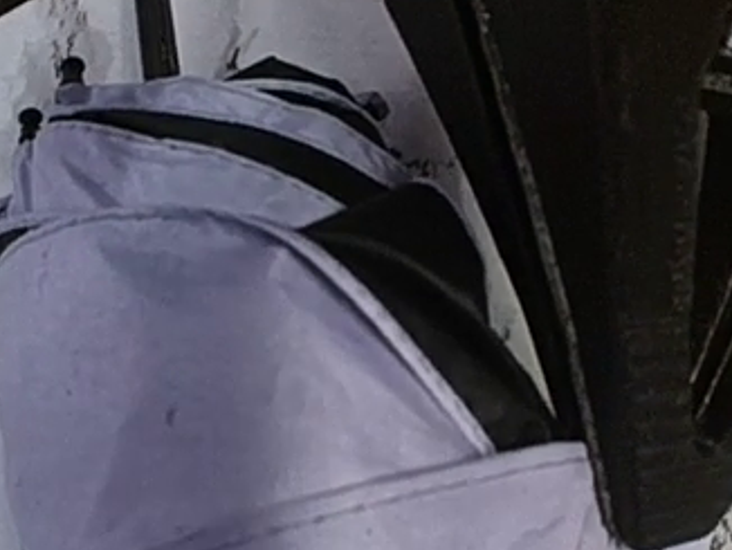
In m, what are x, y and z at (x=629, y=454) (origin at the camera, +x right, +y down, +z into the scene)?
(0.030, 0.020, 0.080)

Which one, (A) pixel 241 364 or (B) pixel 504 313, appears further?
(B) pixel 504 313

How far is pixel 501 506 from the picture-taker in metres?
0.076

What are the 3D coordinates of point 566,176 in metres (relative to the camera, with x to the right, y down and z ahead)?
(0.019, -0.009, 0.069)

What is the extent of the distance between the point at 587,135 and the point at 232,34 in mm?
110

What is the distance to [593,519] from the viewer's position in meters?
0.086

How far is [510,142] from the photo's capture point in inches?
3.08

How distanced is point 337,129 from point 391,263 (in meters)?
0.025

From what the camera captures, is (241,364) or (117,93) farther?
(117,93)

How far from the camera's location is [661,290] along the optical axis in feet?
0.230

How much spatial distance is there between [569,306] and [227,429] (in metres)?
0.037

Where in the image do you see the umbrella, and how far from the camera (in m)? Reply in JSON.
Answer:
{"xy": [275, 506], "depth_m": 0.068}

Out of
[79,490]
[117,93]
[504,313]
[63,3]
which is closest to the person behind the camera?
[79,490]

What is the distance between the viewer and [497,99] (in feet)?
0.255

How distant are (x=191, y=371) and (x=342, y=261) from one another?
0.062ft

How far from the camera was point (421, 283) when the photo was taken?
0.269 ft

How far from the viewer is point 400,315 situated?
0.256ft

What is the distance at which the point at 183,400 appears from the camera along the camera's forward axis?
7.3 centimetres
